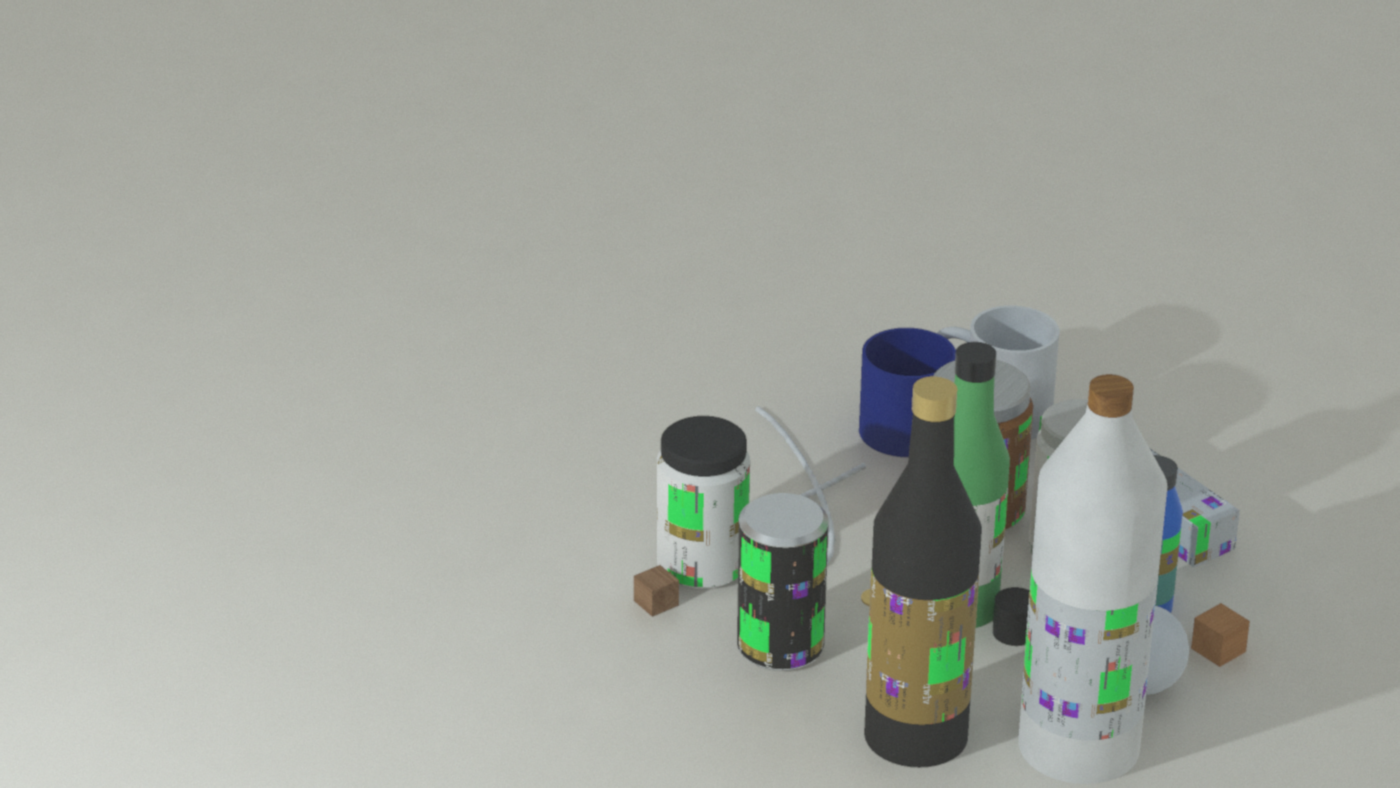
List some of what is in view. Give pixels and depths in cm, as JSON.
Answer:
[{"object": "bottle", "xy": [1092, 594], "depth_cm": 225.8}, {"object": "cube", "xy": [1220, 634], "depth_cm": 245.1}]

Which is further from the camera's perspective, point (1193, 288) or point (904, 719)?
point (1193, 288)

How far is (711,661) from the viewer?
2466 mm

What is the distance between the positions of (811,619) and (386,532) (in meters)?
0.375

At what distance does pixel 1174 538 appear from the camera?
97.44 inches

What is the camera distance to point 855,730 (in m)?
2.399

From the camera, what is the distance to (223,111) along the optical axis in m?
3.186

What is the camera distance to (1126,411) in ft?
7.265

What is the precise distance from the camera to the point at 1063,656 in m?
2.295

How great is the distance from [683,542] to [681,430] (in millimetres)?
86

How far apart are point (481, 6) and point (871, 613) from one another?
1242 millimetres

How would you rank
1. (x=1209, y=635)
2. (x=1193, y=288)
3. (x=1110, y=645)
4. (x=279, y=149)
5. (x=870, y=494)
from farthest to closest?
1. (x=279, y=149)
2. (x=1193, y=288)
3. (x=870, y=494)
4. (x=1209, y=635)
5. (x=1110, y=645)

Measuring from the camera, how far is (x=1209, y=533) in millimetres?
2560

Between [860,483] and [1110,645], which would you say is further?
[860,483]

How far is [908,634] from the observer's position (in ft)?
7.547

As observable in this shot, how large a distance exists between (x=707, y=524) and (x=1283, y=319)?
0.653m

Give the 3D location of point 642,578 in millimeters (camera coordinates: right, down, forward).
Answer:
(-44, 141, 2511)

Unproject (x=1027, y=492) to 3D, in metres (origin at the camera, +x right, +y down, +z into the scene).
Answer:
(0.265, 0.080, 2.655)
